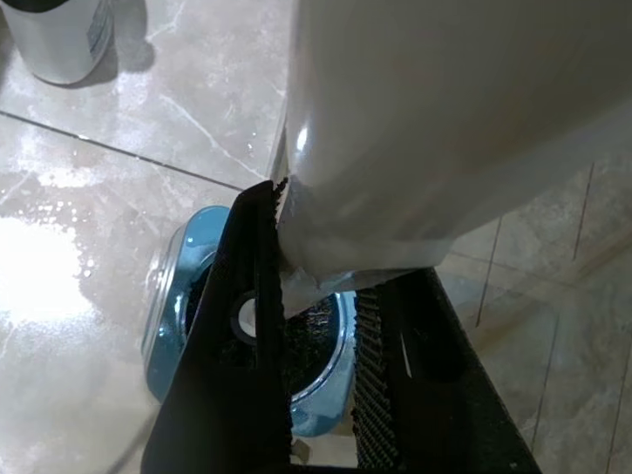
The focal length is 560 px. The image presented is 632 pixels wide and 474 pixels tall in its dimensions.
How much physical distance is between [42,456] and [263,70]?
0.333 meters

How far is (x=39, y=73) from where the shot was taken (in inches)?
14.81

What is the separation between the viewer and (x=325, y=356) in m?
0.263

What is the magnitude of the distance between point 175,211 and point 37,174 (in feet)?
0.333

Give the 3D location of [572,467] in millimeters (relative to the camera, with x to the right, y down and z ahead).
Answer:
(221, 200, 514)

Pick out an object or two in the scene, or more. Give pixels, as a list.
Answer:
- white handle [397, 91]

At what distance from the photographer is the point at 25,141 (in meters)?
0.380

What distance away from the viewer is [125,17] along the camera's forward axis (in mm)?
405

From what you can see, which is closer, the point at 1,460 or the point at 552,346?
the point at 1,460

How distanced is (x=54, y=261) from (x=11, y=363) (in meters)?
0.078

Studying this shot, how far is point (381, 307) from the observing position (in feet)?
0.321

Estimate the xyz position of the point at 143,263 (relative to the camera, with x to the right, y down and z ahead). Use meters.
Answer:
(-0.130, 0.020, 0.414)

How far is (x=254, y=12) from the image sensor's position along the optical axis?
0.439 metres

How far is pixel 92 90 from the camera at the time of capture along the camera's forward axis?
0.396m

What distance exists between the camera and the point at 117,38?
0.403 m

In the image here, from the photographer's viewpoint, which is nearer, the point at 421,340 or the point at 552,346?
the point at 421,340

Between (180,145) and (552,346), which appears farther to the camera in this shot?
(552,346)

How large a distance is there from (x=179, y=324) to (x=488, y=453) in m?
0.193
